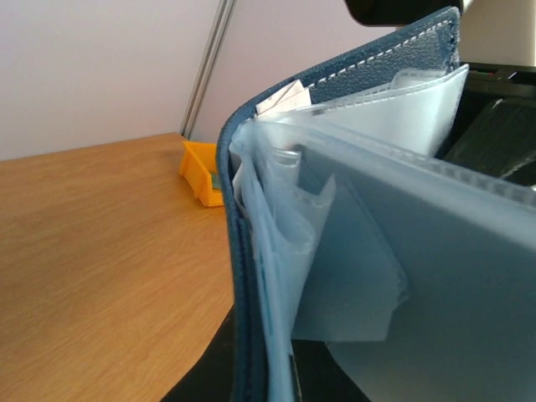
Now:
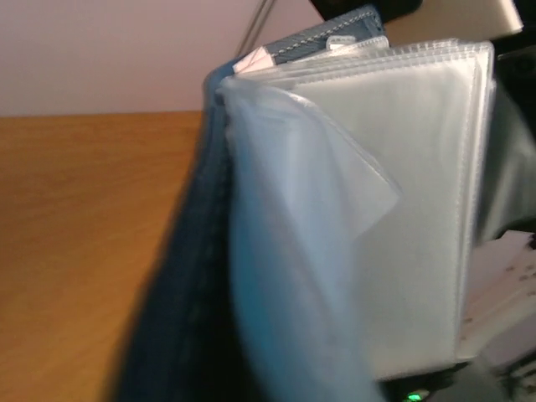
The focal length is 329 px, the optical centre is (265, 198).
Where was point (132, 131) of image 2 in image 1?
[106, 162]
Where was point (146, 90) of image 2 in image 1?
[116, 120]
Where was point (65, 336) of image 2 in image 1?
[59, 378]
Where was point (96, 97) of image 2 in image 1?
[65, 133]
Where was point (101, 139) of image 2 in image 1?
[76, 174]
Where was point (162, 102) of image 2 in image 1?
[134, 129]
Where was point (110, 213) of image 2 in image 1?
[92, 246]
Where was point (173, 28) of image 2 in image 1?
[133, 56]
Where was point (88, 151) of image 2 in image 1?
[63, 188]
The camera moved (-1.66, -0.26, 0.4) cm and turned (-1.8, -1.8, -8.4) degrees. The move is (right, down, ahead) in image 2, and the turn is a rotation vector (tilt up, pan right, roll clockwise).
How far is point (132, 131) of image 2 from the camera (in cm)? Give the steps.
Match in image 1: (106, 162)
Lens distortion: small
Without the rotation = (106, 162) rotated by (1.8, 1.8, 8.4) degrees = (125, 130)
Shift in x = 125 - 132 = -7 px, too small to triangulate
Estimated depth ≈ 72.0 cm
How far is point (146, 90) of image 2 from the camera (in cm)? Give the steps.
Match in image 1: (116, 120)
Lens distortion: small
Without the rotation = (116, 120) rotated by (1.8, 1.8, 8.4) degrees = (141, 90)
Shift in x = 141 - 146 = -5 px, too small to triangulate
Estimated depth ≈ 77.1 cm
